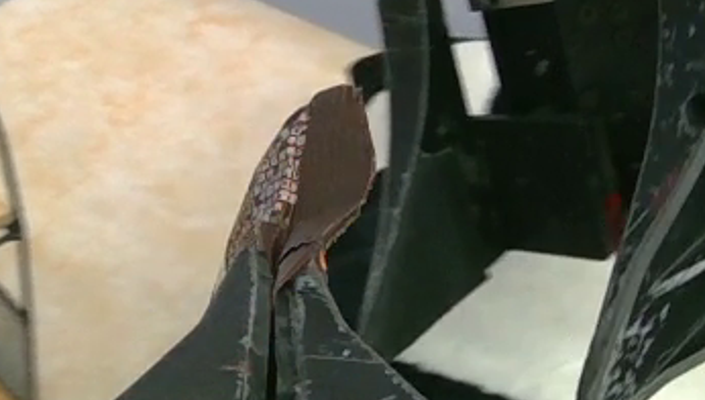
depth check: point 492,94 vs point 280,158, which is farther
Reply in plain English. Probably point 492,94.
Estimate the distance between the camera and point 9,325. Reply in plain English. Looks like 43.9 centimetres.
How far is point 292,156 from me, looking through this camera? Reply in plain English. The depth is 15.8 centimetres.
Camera-wise, point 543,98 or point 665,47, which is closer? Reply in plain English. It's point 665,47.
What's the distance to point 567,56 from the camera position? Reply in plain English. Point 567,56 sits about 26.9 centimetres away.
